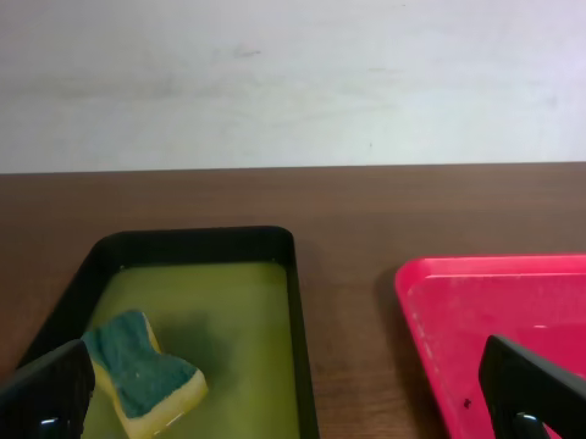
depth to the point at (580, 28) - 21.1 in
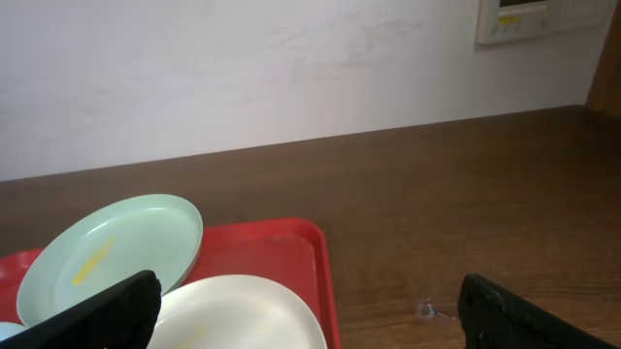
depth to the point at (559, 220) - 13.7 in
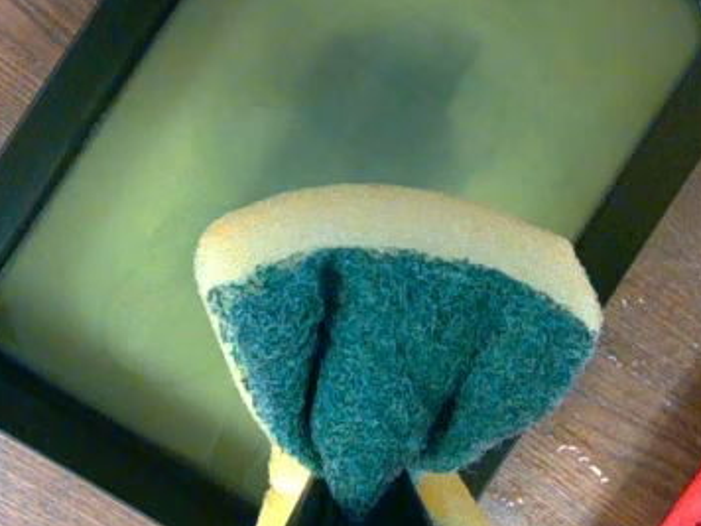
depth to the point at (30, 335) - 9.3 in
